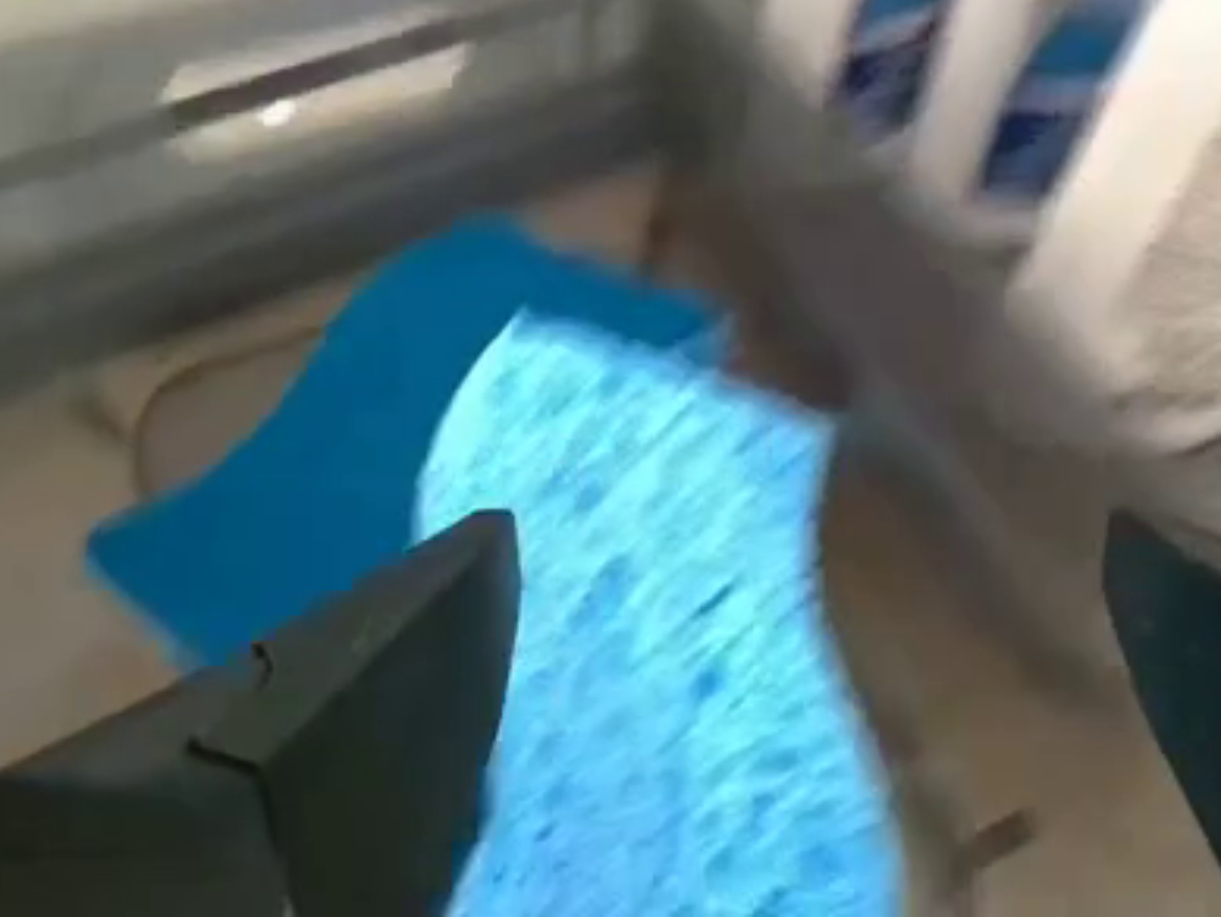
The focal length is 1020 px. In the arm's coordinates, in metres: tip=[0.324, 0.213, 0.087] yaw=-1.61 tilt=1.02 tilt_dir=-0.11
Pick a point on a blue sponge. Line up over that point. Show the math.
Blue sponge: pixel (638, 607)
Going straight down, the gripper lands at: (740, 713)
Offset right in the image ≈ -0.017 m
Offset up in the image ≈ 0.015 m
Image right, in the arm's axes = (cos(yaw), sin(yaw)) = (cos(-1.61), sin(-1.61)) = (-0.039, -0.999)
Image up, in the arm's axes = (-sin(yaw), cos(yaw)) = (0.999, -0.039)
Move = offset right · image right + offset up · image up = -0.017 · (-0.039, -0.999) + 0.015 · (0.999, -0.039) = (0.016, 0.016) m
Goal = tip + move = (0.324, 0.213) + (0.016, 0.016) = (0.340, 0.229) m
Distance to move = √(0.016² + 0.016²) = 0.023 m
Lined up before the move (within 0.02 m)? 0.023 ≥ 0.02, so no
